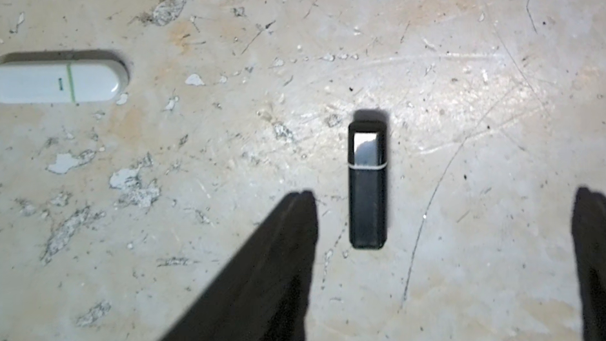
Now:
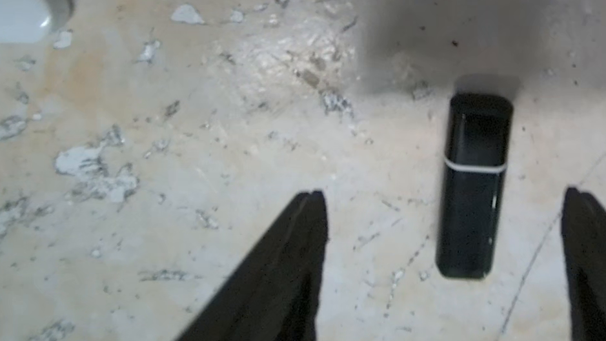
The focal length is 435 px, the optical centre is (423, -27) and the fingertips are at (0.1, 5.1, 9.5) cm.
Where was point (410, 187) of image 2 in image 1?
[332, 187]
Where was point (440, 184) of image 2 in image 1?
[348, 183]
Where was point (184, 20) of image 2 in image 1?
[192, 83]
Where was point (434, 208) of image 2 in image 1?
[347, 201]
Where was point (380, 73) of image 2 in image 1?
[308, 110]
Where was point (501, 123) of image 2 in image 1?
[379, 135]
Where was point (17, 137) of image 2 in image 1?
[88, 163]
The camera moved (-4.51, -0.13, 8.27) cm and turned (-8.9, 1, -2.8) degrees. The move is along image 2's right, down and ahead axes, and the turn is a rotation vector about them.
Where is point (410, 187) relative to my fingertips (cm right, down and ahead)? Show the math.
Match in image 1: (332, 187)
Lens distortion: small
Corrected for the turn = (332, 187) rotated by (8.9, -1, 2.8) degrees = (322, 105)
Disparity in x = 322 − 410 = -88 px
Pixels from centre = 322 − 423 = -101 px
Depth = (focal length × move right − pixels from centre × move ahead) ÷ disparity = (435 × (-4.51) − (-101) × 8.27) ÷ (-88) = (-1961.85 − (-835.27)) ÷ (-88) = -1126.58 ÷ (-88) = 12.8 cm
Right of the camera ≈ -0.4 cm
Down from the camera ≈ 5.8 cm
From the fingertips = (right, down, depth) − fingertips = (-0.4, 5.8, 12.8) − (0.1, 5.1, 9.5) = (-0.5, 0.7, 3.3) cm
Would closing now pinch that exact spot? no
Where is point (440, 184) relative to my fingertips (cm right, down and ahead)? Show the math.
Match in image 1: (348, 183)
Lens distortion: small
Corrected for the turn = (348, 183) rotated by (8.9, -1, 2.8) degrees = (337, 102)
Disparity in x = 337 − 440 = -103 px
Pixels from centre = 337 − 423 = -86 px
Depth = (focal length × move right − pixels from centre × move ahead) ÷ disparity = (435 × (-4.51) − (-86) × 8.27) ÷ (-103) = (-1961.85 − (-711.22)) ÷ (-103) = -1250.63 ÷ (-103) = 12.1 cm
Right of the camera ≈ 0.5 cm
Down from the camera ≈ 5.5 cm
From the fingertips = (right, down, depth) − fingertips = (0.5, 5.5, 12.1) − (0.1, 5.1, 9.5) = (0.4, 0.4, 2.6) cm
Would closing now pinch that exact spot? no
